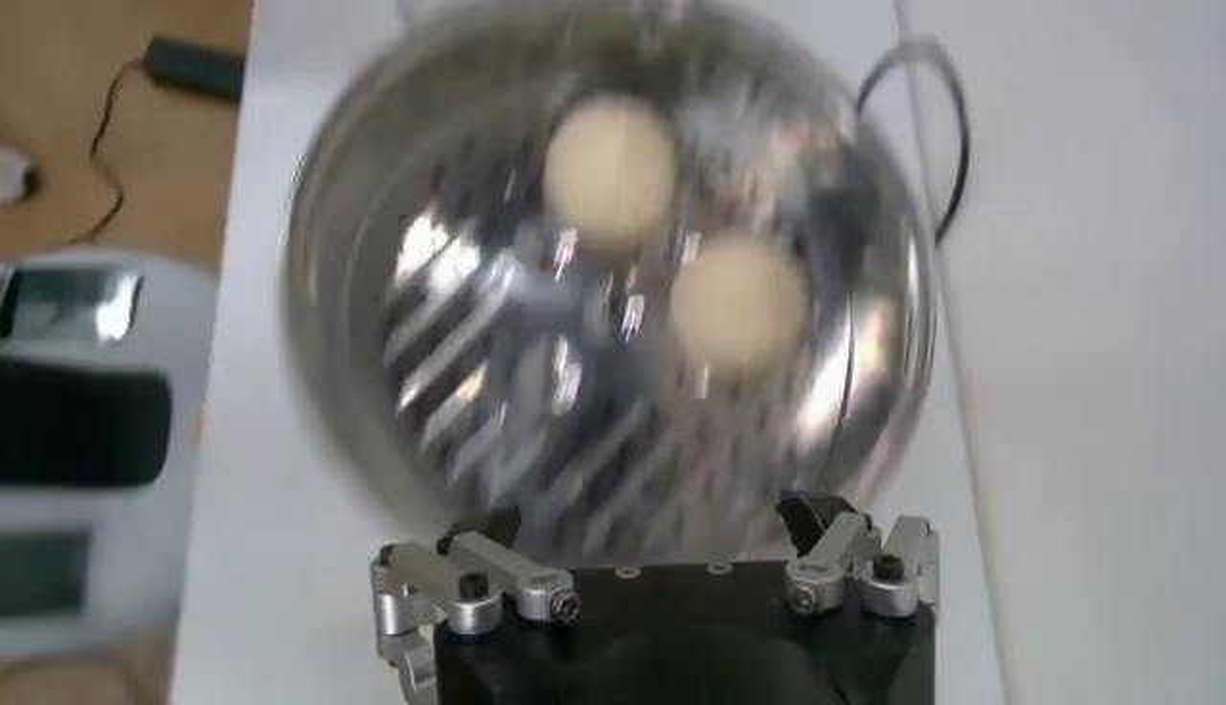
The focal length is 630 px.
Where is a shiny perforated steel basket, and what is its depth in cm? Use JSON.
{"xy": [504, 389], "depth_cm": 33.7}
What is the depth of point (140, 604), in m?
0.826
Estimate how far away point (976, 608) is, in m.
0.502
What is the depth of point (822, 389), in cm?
35.1
